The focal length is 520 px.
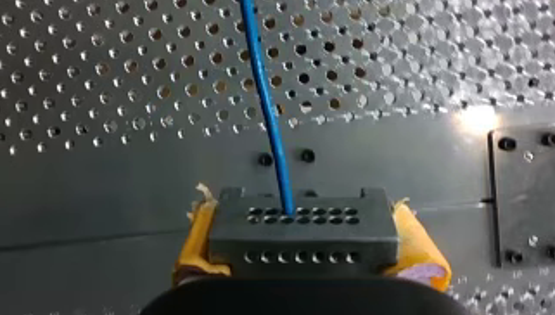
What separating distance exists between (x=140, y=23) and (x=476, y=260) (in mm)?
294

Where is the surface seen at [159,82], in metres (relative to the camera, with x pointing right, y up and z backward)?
(-0.083, 0.053, -0.369)

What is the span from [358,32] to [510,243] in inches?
7.29

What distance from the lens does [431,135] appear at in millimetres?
367

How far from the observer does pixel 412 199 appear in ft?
1.221

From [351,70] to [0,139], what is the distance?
0.837 feet

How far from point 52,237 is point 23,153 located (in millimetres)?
64

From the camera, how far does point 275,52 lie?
36.8 centimetres

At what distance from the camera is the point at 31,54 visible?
1.213ft

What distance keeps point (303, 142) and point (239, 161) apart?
4.8 cm

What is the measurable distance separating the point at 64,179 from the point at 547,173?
1.122ft

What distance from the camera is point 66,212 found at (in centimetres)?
38.1

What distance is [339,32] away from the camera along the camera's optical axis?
1.198ft

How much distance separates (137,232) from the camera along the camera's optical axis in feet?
1.249

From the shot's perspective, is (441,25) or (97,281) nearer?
(441,25)

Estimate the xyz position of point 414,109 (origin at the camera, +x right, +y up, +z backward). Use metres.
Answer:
(0.097, 0.034, -0.365)

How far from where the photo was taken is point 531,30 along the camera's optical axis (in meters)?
0.357

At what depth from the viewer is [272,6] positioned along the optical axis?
36.1 cm

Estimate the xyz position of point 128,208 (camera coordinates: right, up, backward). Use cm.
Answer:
(-10.7, -3.7, -37.9)
